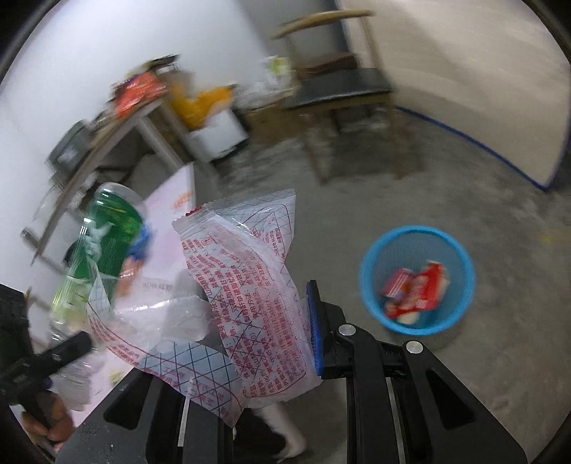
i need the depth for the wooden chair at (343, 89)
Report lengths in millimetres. ~596 mm
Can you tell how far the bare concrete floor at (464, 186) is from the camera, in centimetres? ~66.1 cm
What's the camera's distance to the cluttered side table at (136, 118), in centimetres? ~56.9 cm
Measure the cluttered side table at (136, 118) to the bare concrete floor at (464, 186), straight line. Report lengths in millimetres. ~1284 mm
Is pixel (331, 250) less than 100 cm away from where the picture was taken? yes
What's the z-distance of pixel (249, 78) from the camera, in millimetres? ~1579 mm
